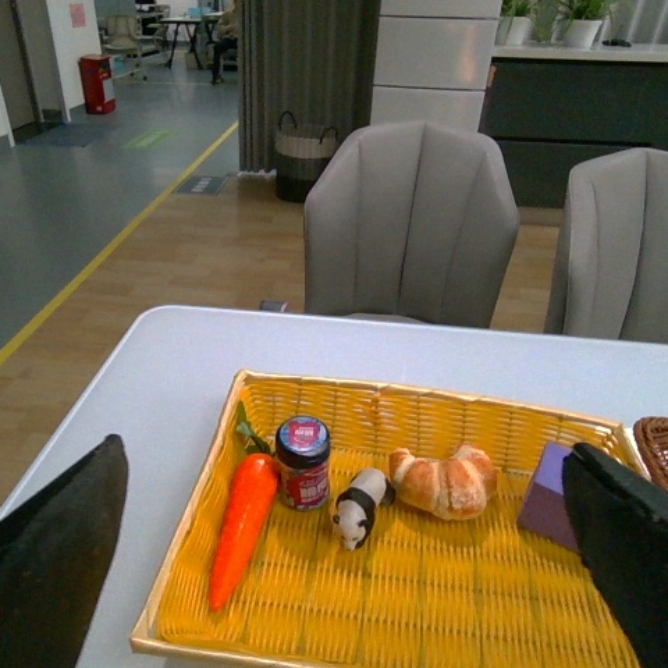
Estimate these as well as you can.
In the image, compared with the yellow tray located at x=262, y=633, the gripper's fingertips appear higher.
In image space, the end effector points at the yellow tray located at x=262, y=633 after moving down.
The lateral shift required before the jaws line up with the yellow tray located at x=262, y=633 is 2.8 centimeters left.
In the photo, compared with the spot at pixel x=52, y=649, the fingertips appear higher.
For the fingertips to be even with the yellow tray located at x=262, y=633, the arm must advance 16.7 centimeters.
